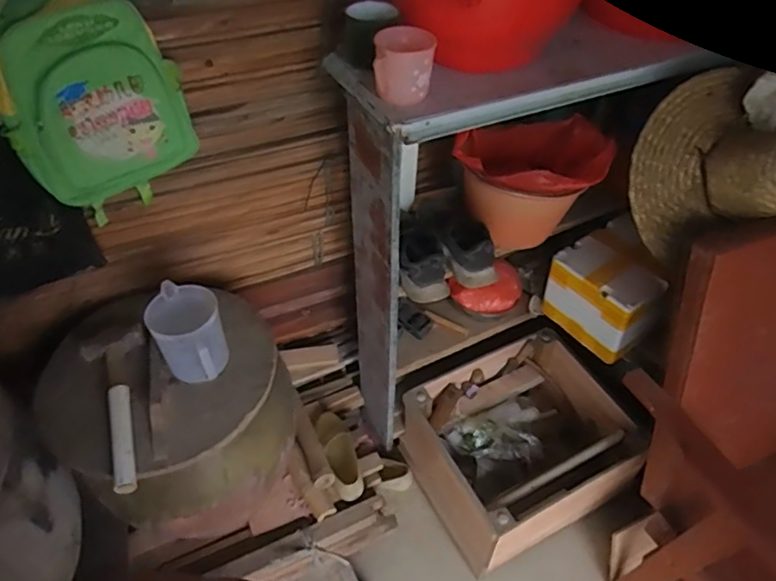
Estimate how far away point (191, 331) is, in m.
0.985
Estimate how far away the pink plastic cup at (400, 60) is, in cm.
87.8
